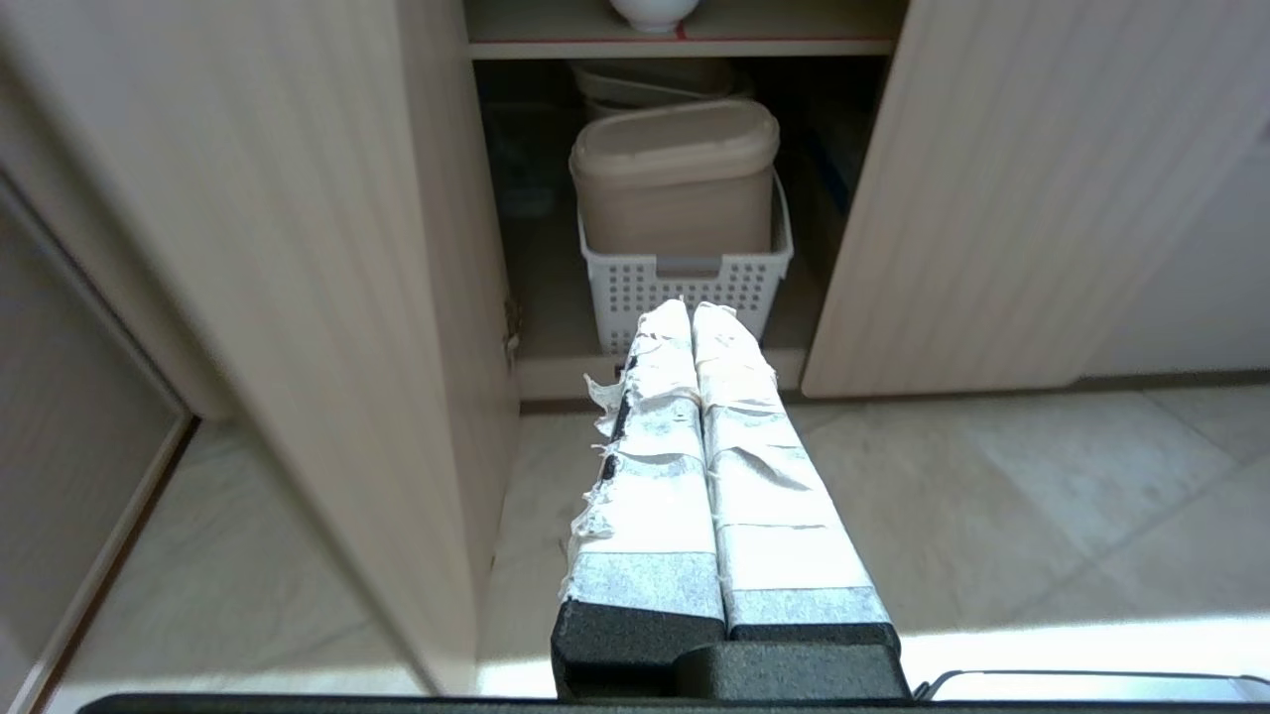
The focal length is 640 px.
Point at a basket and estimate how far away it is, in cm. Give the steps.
Pixel: (637, 281)
Endpoints: (592, 288), (792, 253)
Size in the image = √((792 - 592)² + (288 - 253)²) = 203 px
Physical size ≈ 24.8 cm
Depth = focal length · physical size / size in the image = 640 · 24.8 / 203 = 78.2 cm
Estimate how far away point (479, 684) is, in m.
0.696
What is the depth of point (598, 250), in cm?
80.0
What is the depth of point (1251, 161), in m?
0.698
